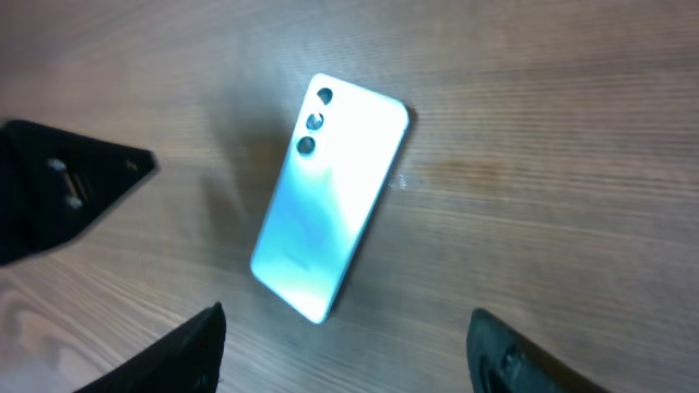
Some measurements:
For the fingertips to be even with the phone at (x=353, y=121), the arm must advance 140 millimeters.
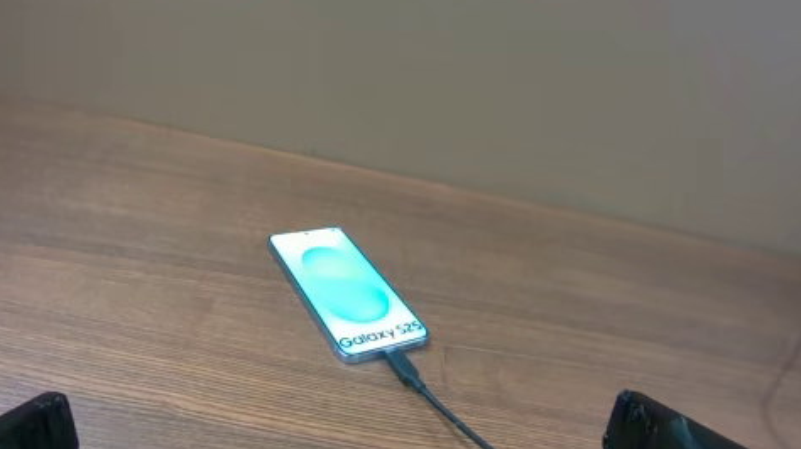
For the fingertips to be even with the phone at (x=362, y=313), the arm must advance 253 millimeters.
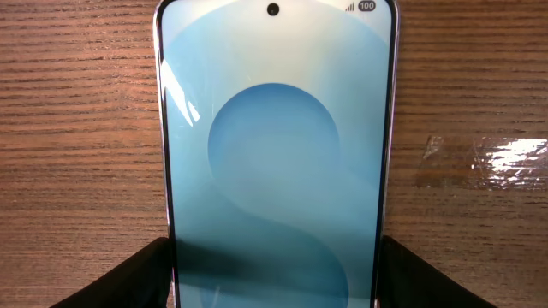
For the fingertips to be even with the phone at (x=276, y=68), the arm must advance 12 millimeters.
